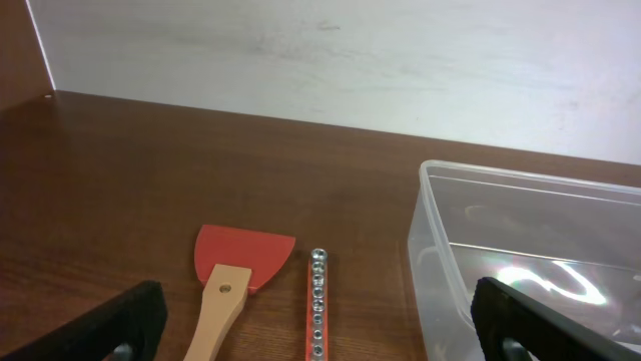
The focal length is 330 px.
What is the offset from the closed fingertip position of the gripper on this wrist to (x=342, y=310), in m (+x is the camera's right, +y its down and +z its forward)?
(0.019, 0.080, 0.191)

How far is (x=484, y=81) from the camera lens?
56.2cm

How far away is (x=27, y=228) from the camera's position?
32.5 cm

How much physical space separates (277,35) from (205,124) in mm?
197

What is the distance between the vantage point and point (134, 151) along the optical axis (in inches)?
18.46

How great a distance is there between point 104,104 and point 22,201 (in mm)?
295

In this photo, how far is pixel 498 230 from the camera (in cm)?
35.1

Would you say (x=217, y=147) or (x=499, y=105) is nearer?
(x=217, y=147)

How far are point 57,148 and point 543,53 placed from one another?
2.495 feet

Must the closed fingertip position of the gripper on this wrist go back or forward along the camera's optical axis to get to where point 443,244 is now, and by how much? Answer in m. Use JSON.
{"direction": "forward", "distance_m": 0.128}

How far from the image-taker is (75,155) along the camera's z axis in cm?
44.5

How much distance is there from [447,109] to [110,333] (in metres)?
0.615

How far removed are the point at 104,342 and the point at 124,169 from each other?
16.53 inches

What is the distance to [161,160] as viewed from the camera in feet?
1.498

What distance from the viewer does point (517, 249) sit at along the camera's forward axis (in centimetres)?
35.9

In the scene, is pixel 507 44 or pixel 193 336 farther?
pixel 507 44

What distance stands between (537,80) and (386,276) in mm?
467

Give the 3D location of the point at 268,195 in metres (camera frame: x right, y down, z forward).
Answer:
(-0.067, 0.018, 0.419)

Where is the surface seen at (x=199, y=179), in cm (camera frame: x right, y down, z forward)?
(-16.0, -0.2, 42.9)

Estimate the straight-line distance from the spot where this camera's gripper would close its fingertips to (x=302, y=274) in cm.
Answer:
22.9

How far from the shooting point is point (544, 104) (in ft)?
1.887

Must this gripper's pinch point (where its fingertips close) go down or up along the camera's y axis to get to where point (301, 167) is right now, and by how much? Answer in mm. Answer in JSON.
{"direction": "up", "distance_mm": 53}

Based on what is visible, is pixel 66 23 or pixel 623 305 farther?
pixel 66 23

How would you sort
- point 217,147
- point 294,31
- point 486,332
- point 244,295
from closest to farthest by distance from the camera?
point 486,332
point 244,295
point 217,147
point 294,31

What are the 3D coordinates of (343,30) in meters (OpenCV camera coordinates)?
(0.036, -0.249, 0.536)

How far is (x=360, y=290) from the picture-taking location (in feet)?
1.010

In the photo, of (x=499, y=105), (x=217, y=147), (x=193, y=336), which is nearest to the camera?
(x=193, y=336)
